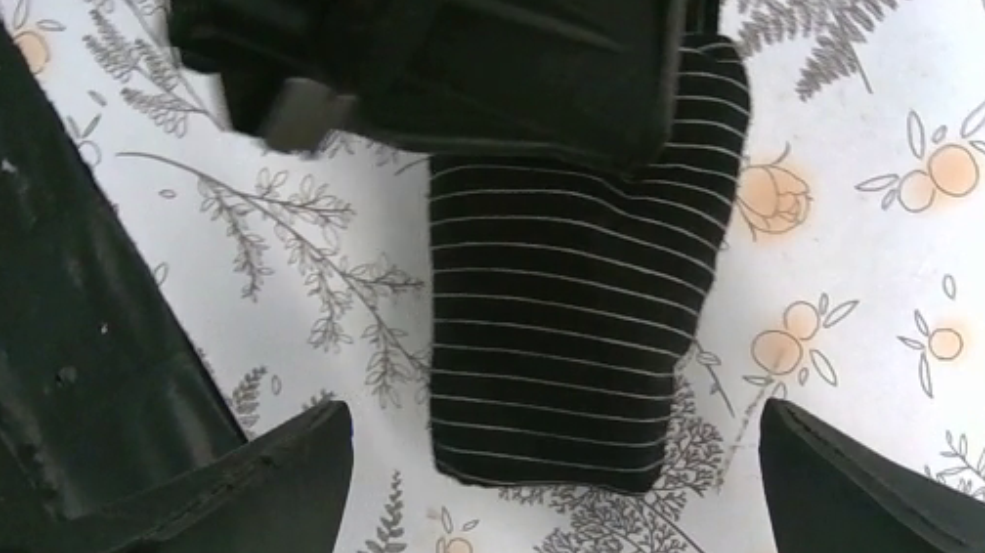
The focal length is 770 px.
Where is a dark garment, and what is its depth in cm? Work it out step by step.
Location: (571, 268)
Edges: (430, 250), (714, 266)
Span in the image = √((714 − 430)² + (266 − 250)²) = 284 px
Real span ≈ 6.0 cm
Distance = focal length × real span / span in the image = 770 × 6.0 / 284 = 16.3 cm
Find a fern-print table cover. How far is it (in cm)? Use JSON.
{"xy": [954, 258], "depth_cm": 18.9}
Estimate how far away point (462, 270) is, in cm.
15.4
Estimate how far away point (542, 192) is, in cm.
14.8
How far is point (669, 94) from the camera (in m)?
0.14
